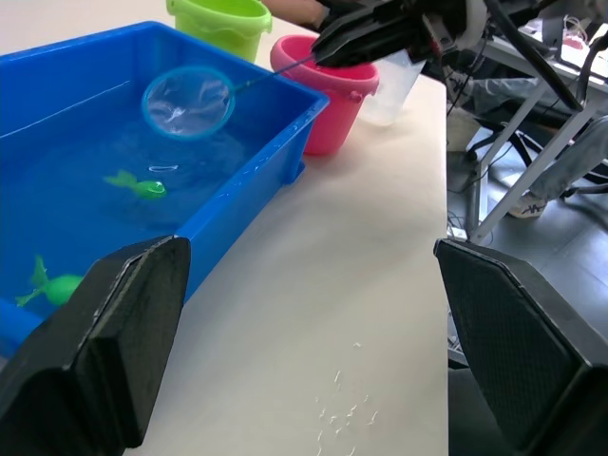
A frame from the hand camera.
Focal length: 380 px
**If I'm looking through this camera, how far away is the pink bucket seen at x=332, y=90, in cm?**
around 29.0 centimeters

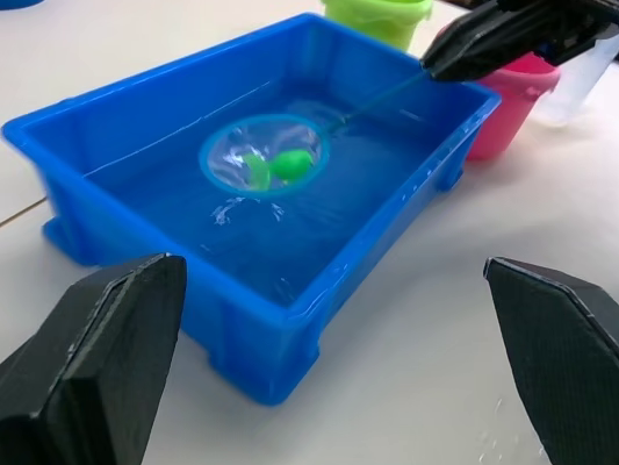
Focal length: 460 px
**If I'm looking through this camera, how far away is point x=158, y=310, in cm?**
around 8.3 centimeters

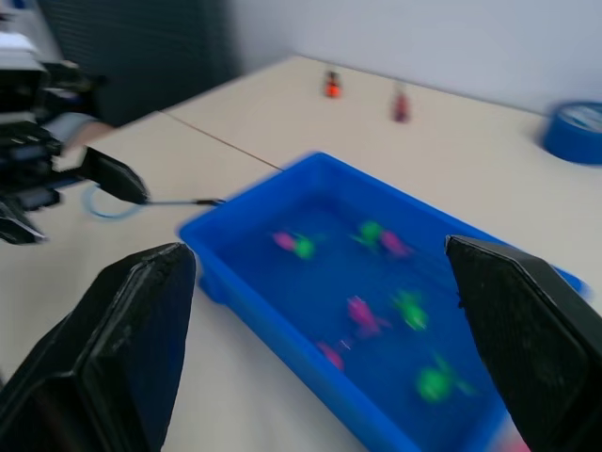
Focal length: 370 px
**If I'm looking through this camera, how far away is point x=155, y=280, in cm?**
around 7.4 centimeters

